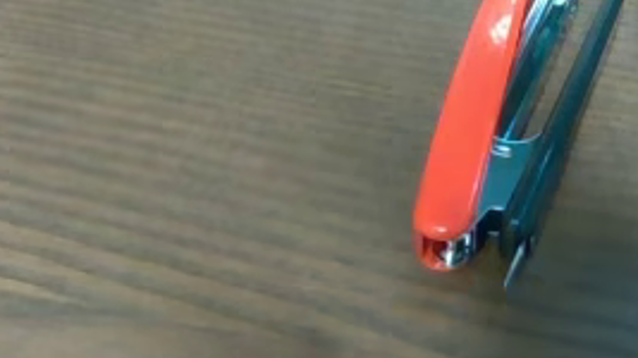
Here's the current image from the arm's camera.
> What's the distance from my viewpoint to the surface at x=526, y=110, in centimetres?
Roughly 21.2 centimetres.
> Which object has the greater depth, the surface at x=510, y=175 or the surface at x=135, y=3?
My answer is the surface at x=135, y=3.
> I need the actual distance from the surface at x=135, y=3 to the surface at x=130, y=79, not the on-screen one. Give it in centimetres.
Roughly 3.2 centimetres in a straight line.
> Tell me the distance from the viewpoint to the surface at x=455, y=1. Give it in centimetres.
I'd estimate 24.8 centimetres.
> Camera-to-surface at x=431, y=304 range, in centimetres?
It's about 19.6 centimetres away.
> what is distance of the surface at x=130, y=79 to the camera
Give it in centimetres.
Estimated at 25.2 centimetres.
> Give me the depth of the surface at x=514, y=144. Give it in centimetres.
It's roughly 19.6 centimetres from the lens.
